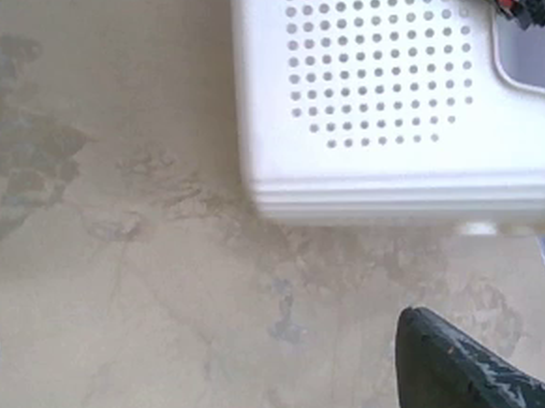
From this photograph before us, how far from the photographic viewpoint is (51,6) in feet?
2.18

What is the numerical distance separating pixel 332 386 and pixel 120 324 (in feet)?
0.64

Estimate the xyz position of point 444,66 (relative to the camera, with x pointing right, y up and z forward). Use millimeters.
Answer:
(101, 82, 482)

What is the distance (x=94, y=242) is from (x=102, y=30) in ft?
0.62

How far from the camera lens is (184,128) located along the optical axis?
2.280 ft

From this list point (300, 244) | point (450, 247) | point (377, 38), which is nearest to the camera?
point (377, 38)

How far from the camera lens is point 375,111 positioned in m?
0.49

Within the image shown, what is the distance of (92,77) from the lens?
2.176 ft

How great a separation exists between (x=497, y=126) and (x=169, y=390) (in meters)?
0.31

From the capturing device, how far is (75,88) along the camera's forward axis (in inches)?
25.63

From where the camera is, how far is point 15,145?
23.92 inches

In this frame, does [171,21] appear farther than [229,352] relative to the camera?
Yes

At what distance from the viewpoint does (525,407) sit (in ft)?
0.32

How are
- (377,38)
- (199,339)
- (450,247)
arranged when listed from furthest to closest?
(450,247) > (199,339) > (377,38)

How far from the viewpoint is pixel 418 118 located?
0.49 metres

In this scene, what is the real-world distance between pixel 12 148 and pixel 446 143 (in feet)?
1.07

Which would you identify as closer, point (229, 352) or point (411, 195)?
point (411, 195)

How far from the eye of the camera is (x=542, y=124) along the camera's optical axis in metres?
0.48

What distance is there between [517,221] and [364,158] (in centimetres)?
10.2

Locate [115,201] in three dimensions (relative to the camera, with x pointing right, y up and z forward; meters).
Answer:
(-0.126, 0.002, 0.637)

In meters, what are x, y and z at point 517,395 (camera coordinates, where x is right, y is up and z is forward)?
(0.030, -0.024, 0.101)

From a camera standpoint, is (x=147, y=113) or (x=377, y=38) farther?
(x=147, y=113)

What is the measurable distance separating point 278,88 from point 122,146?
0.649 ft
